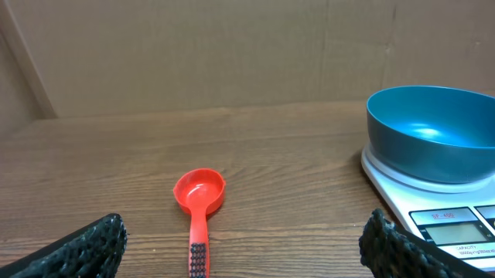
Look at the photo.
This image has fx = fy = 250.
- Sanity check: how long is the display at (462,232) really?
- about 5.0cm
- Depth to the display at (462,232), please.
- about 25.1cm
